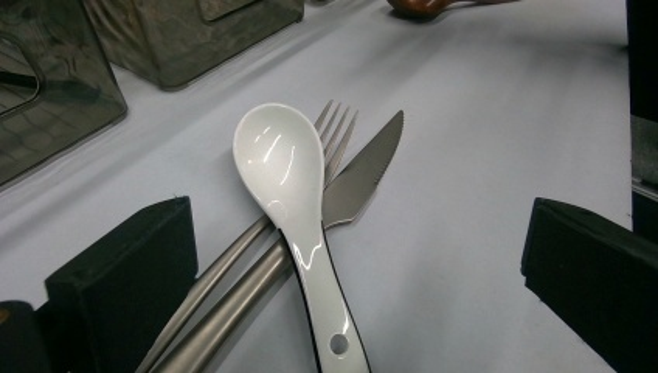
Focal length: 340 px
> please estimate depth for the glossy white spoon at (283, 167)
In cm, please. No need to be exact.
Maybe 16cm.
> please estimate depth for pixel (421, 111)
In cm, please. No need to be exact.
Maybe 22cm.
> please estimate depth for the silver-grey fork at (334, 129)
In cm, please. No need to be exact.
Maybe 20cm.
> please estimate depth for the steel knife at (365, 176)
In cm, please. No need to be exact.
Maybe 18cm.
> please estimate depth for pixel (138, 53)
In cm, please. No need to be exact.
Maybe 20cm.
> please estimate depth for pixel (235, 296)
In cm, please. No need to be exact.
Maybe 13cm.
